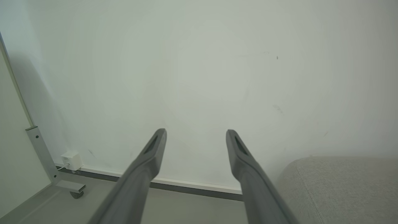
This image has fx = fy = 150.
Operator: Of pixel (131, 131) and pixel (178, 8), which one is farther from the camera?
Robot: Pixel (131, 131).
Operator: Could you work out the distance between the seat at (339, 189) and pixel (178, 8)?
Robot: 633mm.
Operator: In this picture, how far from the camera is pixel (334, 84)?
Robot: 440mm.
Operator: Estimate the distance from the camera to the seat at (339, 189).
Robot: 290mm.
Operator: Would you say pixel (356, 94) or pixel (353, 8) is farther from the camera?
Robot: Pixel (356, 94).
